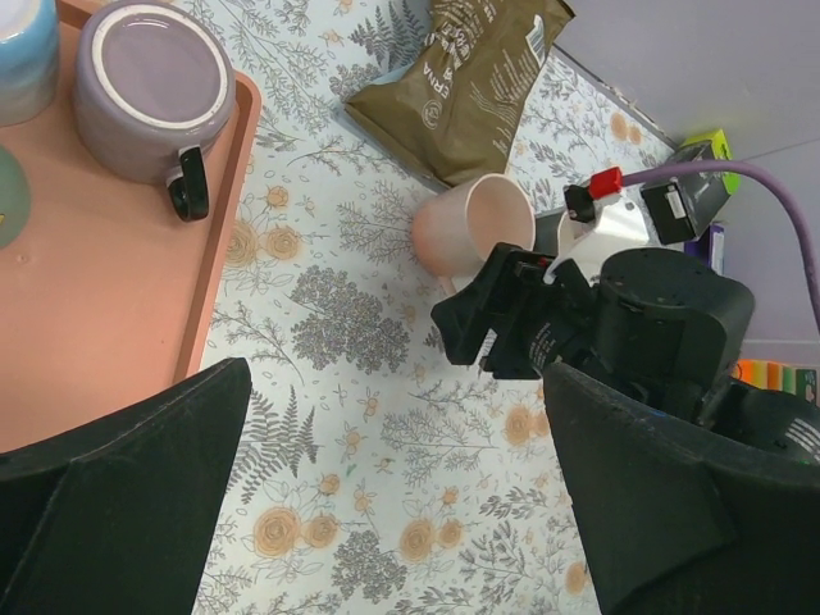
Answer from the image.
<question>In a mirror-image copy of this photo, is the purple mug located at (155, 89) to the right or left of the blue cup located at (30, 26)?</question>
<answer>Left.</answer>
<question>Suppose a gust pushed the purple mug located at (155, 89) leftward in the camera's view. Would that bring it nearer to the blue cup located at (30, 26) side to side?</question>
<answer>Yes.</answer>
